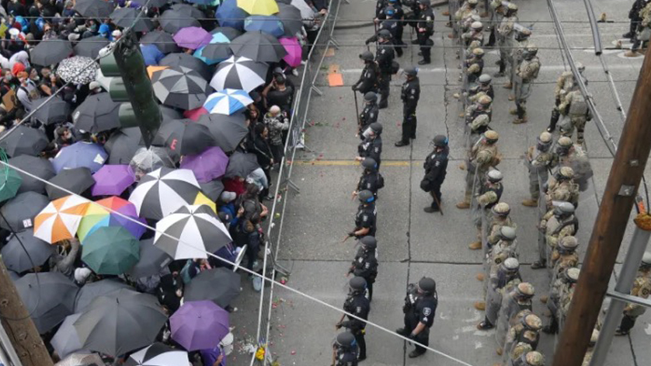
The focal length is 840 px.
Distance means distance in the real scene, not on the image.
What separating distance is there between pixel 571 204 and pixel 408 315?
98.4 inches

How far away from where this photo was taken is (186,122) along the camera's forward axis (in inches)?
449

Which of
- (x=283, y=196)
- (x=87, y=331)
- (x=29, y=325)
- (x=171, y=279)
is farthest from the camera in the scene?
(x=283, y=196)

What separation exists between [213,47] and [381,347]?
5531mm

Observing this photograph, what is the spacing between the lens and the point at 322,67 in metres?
16.2

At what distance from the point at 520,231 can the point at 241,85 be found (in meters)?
4.61

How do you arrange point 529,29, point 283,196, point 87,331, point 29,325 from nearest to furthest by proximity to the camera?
point 29,325 < point 87,331 < point 283,196 < point 529,29

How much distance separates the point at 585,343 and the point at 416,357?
3542 mm

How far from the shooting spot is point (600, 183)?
12.8 m

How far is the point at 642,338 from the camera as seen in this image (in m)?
10.3

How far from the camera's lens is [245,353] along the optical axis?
34.7 ft

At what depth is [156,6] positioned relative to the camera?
606 inches

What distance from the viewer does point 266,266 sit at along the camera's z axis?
38.2 feet

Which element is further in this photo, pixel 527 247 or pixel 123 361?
pixel 527 247

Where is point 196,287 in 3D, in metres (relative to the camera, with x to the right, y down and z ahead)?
(-1.47, 1.19, 9.64)

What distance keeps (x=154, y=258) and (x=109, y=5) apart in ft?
23.0

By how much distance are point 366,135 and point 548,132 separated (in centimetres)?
271

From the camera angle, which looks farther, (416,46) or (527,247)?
(416,46)

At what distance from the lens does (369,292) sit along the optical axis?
422 inches

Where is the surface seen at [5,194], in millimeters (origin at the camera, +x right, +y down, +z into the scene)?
(-4032, 145, 10593)

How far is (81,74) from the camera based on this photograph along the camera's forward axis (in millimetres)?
12940

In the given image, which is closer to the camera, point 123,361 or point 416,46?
point 123,361

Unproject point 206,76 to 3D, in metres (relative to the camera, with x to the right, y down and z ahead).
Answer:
(-1.88, -1.68, 13.15)
